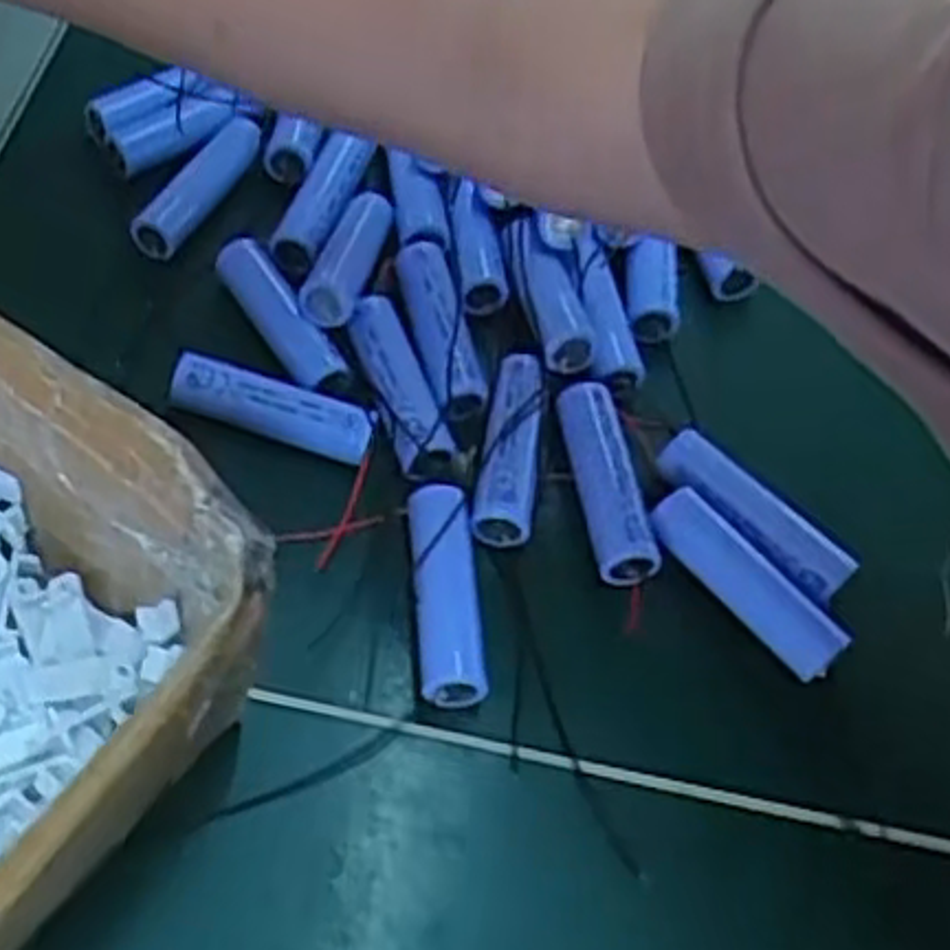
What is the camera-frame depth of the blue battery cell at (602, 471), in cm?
41.0
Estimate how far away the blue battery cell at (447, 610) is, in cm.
38.5
